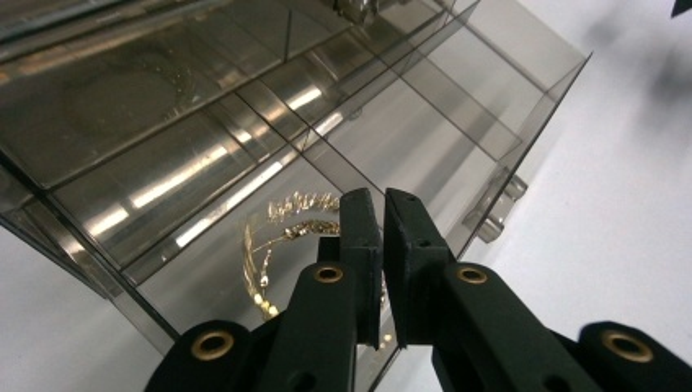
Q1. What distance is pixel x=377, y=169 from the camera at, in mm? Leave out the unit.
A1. 195

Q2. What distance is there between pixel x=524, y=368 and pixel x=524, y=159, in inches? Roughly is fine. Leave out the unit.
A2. 8

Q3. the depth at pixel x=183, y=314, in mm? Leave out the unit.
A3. 139

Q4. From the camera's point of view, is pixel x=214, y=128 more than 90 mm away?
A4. yes

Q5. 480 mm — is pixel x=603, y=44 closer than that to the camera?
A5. yes

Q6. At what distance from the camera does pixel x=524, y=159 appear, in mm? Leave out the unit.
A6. 226

